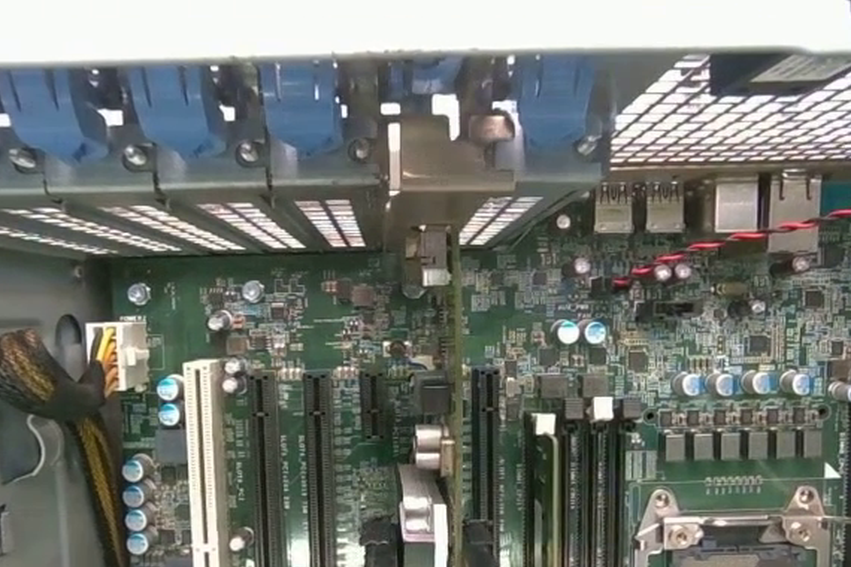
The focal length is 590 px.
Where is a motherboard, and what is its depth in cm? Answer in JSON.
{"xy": [653, 434], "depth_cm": 22.0}
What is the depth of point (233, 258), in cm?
21.3
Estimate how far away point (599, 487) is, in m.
0.217
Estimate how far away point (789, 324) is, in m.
0.218
